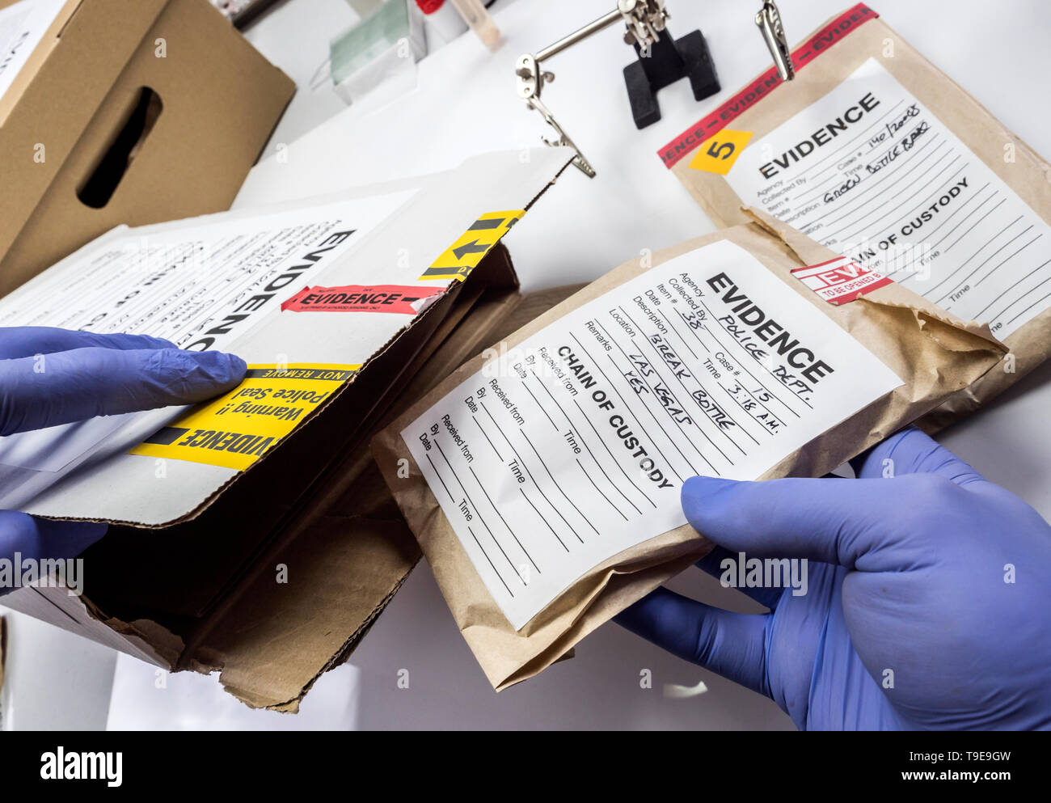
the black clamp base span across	0.05 m
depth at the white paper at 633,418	0.29 m
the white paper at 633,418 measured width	0.09 m
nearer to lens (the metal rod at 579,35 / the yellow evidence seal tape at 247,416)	the yellow evidence seal tape
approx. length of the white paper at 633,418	0.16 m
